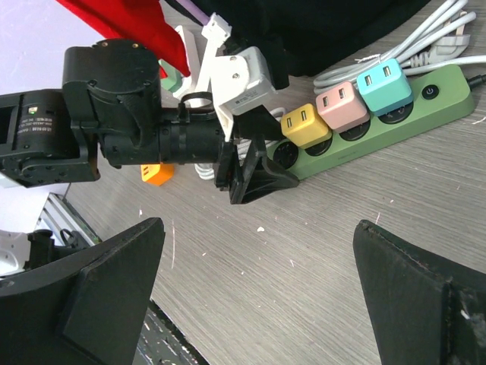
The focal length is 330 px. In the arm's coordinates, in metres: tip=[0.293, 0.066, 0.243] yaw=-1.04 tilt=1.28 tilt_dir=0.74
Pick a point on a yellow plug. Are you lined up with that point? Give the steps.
Yellow plug: at (305, 129)
Going straight down, the gripper lands at: (387, 269)
Error right in the image ≈ -0.048 m
Error up in the image ≈ 0.139 m
Image right, in the arm's axes = (cos(yaw), sin(yaw)) = (cos(-1.04), sin(-1.04)) = (0.506, -0.862)
Image up, in the arm's axes = (-sin(yaw), cos(yaw)) = (0.862, 0.506)
Move = error right × image right + error up × image up = -0.048 × (0.506, -0.862) + 0.139 × (0.862, 0.506) = (0.096, 0.112) m
Target = tip + move = (0.293, 0.066) + (0.096, 0.112) = (0.389, 0.178) m
Distance to move = √(0.096² + 0.112²) = 0.148 m
Lined up (within 0.02 m)? 0.148 ≥ 0.02, so no
